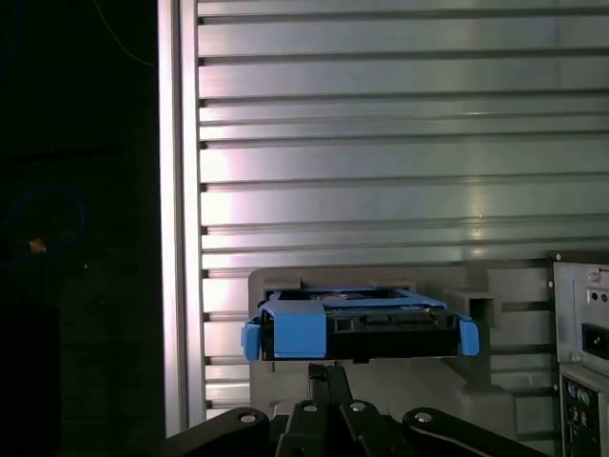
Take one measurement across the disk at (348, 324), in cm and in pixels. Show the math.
Actual span: about 11.3 cm
Edges: (245, 324), (475, 324)
Span in the image = 475 - 245 = 230 px
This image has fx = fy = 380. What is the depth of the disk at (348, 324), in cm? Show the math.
Depth = focal length * actual span / span in the image = 380 * 11.3 / 230 = 18.7 cm
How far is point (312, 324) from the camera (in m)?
0.19
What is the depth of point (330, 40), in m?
0.35
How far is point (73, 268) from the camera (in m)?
1.14
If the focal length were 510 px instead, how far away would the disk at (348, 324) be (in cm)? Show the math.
Depth = focal length * actual span / span in the image = 510 * 11.3 / 230 = 25.1 cm
